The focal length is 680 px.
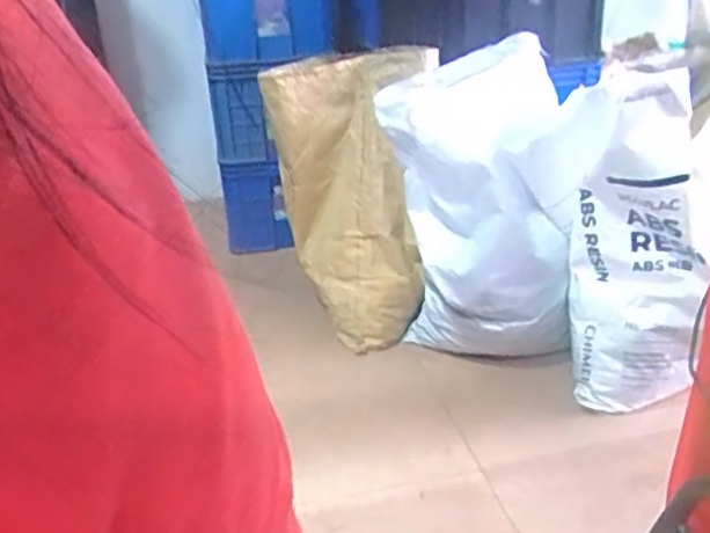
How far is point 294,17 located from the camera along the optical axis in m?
2.081

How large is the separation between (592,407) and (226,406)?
1.403 meters

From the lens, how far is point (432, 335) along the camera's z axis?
5.275 ft

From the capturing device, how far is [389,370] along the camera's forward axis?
1571 millimetres

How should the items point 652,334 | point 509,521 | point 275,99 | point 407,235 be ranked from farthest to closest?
point 275,99, point 407,235, point 652,334, point 509,521

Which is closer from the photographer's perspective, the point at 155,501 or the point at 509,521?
the point at 155,501

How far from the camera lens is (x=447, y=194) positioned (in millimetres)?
1477

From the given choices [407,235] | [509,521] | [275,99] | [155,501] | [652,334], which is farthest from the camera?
[275,99]

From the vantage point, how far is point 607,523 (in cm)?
105.0

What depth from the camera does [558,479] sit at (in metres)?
1.163

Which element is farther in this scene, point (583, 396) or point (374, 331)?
point (374, 331)

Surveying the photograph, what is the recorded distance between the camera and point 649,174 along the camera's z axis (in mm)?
1310

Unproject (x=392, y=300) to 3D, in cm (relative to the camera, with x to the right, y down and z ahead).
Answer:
(9.2, 8.5, 168.8)

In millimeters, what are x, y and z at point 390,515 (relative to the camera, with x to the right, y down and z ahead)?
(57, 393, 1070)

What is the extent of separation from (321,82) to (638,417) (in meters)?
1.107

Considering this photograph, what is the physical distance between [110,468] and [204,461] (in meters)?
0.023

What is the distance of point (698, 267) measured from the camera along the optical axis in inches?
52.26

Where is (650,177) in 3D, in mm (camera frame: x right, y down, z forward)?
(572, -172, 1311)

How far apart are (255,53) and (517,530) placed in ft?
5.014

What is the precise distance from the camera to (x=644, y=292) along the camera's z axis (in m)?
1.368

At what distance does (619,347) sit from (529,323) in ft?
0.645

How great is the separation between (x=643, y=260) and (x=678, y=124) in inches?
11.70
